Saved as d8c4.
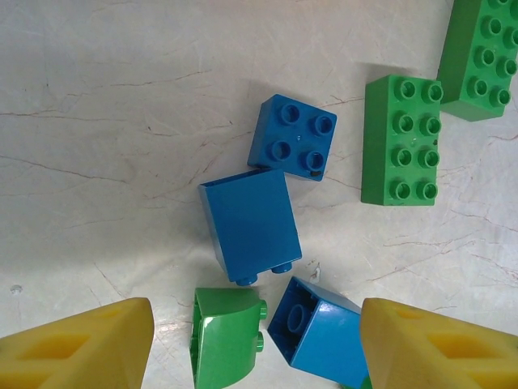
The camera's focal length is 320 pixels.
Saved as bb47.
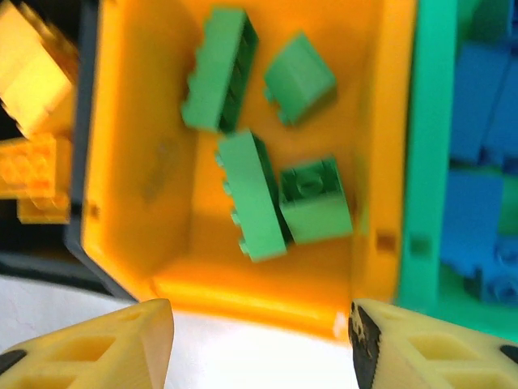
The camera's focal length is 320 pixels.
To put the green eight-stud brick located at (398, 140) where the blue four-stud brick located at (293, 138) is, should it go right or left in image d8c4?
left
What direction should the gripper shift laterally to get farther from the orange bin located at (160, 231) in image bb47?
right
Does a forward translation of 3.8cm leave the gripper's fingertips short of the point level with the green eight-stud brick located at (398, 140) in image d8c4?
Yep.
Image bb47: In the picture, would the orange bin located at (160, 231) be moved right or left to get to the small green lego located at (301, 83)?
right
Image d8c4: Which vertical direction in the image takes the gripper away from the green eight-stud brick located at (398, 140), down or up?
down
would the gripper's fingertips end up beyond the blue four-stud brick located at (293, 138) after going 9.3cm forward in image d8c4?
Yep.
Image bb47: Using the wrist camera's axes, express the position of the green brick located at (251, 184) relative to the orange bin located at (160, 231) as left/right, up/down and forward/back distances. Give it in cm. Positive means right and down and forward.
4.9, -2.5, -1.0
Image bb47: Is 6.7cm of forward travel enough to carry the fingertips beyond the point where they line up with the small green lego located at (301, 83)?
Nope.
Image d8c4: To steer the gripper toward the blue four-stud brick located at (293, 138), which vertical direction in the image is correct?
up
